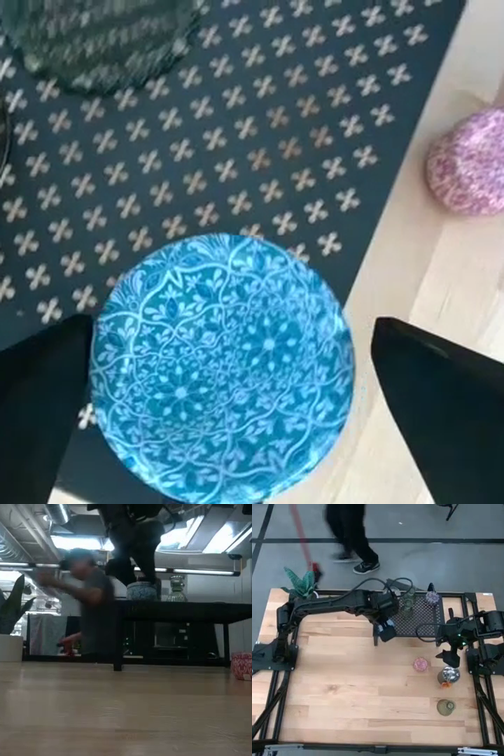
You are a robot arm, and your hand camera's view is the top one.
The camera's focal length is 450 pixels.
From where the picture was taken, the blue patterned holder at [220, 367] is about 4 in away.
